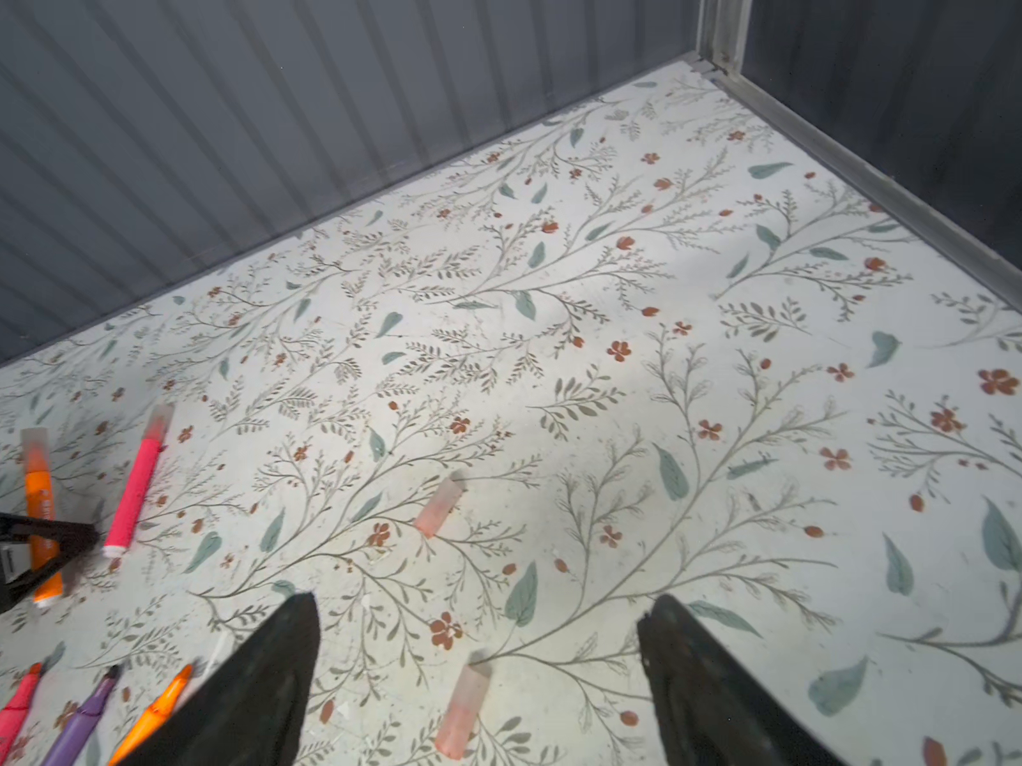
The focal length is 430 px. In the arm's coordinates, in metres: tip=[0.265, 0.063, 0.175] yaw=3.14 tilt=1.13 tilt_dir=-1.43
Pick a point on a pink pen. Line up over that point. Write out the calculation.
Pink pen: pixel (118, 540)
Going straight down, the gripper lands at: (573, 674)
Error right in the picture: about -0.352 m
Error up in the picture: about 0.095 m
Picture right, in the arm's axes = (cos(yaw), sin(yaw)) = (cos(3.14), sin(3.14)) = (-1.000, 0.002)
Picture up, in the arm's axes = (-sin(yaw), cos(yaw)) = (-0.002, -1.000)
Move = error right * picture right + error up * picture up = -0.352 * (-1.000, 0.002) + 0.095 * (-0.002, -1.000) = (0.352, -0.096) m
New position = tip + move = (0.265, 0.063) + (0.352, -0.096) = (0.617, -0.033) m
Distance to move = sqrt(0.352^2 + (-0.096)^2) = 0.365 m
Lined up before the move (within 0.02 m)? 0.365 >= 0.02, so no
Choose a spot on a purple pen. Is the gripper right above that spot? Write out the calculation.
Purple pen: pixel (67, 738)
Going straight down, the gripper lands at: (573, 674)
Error right in the picture: about -0.322 m
Error up in the picture: about -0.023 m
Picture right, in the arm's axes = (cos(yaw), sin(yaw)) = (cos(3.14), sin(3.14)) = (-1.000, 0.002)
Picture up, in the arm's axes = (-sin(yaw), cos(yaw)) = (-0.002, -1.000)
Move = error right * picture right + error up * picture up = -0.322 * (-1.000, 0.002) + (-0.023) * (-0.002, -1.000) = (0.322, 0.022) m
New position = tip + move = (0.265, 0.063) + (0.322, 0.022) = (0.587, 0.085) m
Distance to move = sqrt(0.322^2 + 0.022^2) = 0.323 m
Lined up (within 0.02 m)? 0.323 >= 0.02, so no
